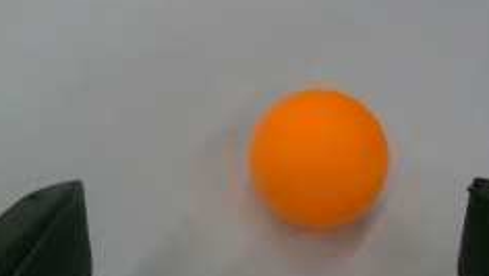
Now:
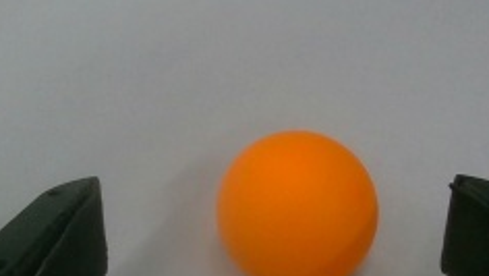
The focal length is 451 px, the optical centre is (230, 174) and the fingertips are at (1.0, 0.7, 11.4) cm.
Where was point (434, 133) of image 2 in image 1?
[440, 101]
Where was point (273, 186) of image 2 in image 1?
[300, 135]
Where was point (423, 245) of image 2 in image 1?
[430, 196]
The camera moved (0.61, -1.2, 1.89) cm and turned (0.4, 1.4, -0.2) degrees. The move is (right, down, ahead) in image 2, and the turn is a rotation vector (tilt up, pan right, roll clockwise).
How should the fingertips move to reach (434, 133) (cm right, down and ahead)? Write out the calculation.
Match in image 1: (440, 101)
Lens distortion: small
Without the rotation = (440, 101) rotated by (-0.4, -1.4, 0.2) degrees = (427, 106)
Disparity in y = 106 - 133 = -27 px
Pixels from centre = 106 - 174 = -68 px
Depth = (focal length * move down - pixels from centre * move ahead) / disparity = (451 * (-1.2) - (-68) * 1.89) / (-27) = (-541.2 - (-128.52)) / (-27) = -412.68 / (-27) = 15.3 cm
Right of the camera = (x - centre x) * depth / focal length = (434 - 230) * 15.3 / 451 = 6.9 cm
Down from the camera = (y - centre y) * depth / focal length = (133 - 174) * 15.3 / 451 = -1.4 cm
Offset = (right, down, depth) - fingertips = (6.9, -1.4, 15.3) - (1.0, 0.7, 11.4) = (5.9, -2.1, 3.9) cm
Between the fingers? no
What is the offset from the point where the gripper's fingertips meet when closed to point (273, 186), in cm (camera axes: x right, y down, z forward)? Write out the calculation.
Match in image 1: (300, 135)
Lens distortion: small
Without the rotation = (300, 135) rotated by (-0.4, -1.4, 0.2) degrees = (289, 139)
Disparity in y = 139 - 186 = -47 px
Pixels from centre = 139 - 174 = -35 px
Depth = (focal length * move down - pixels from centre * move ahead) / disparity = (451 * (-1.2) - (-35) * 1.89) / (-47) = (-541.2 - (-66.15)) / (-47) = -475.05 / (-47) = 10.1 cm
Right of the camera = (x - centre x) * depth / focal length = (273 - 230) * 10.1 / 451 = 1.0 cm
Down from the camera = (y - centre y) * depth / focal length = (186 - 174) * 10.1 / 451 = 0.3 cm
Offset = (right, down, depth) - fingertips = (1.0, 0.3, 10.1) - (1.0, 0.7, 11.4) = (0.0, -0.4, -1.3) cm
Between the fingers? yes
